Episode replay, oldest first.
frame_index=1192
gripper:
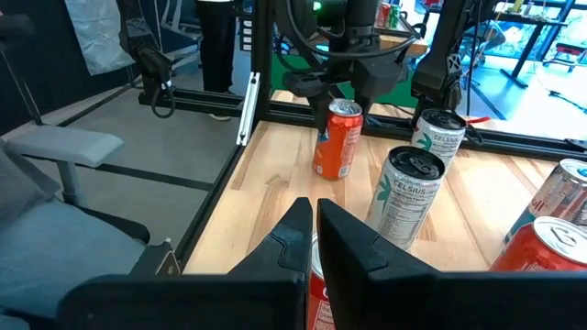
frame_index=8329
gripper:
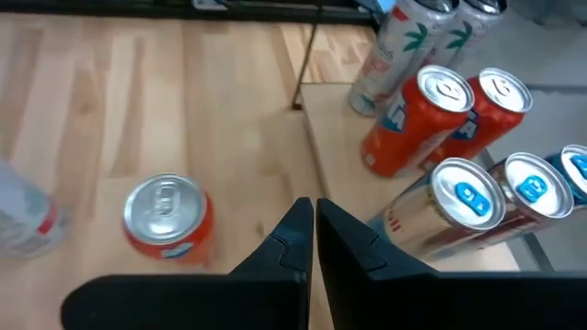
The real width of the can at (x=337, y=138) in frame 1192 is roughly 5.1 centimetres.
